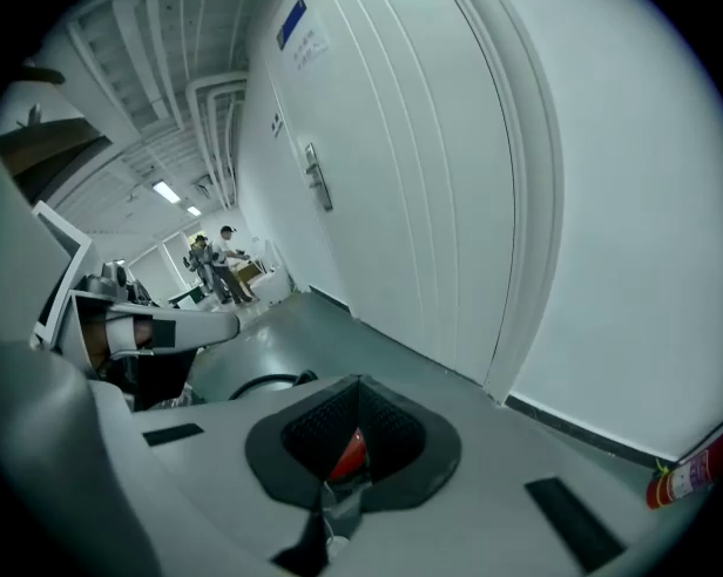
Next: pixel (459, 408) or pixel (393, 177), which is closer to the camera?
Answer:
Pixel (393, 177), it seems.
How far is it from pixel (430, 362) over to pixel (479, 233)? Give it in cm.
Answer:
Around 69.7 cm.
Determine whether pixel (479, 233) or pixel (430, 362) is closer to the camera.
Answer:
Pixel (479, 233) is closer to the camera.
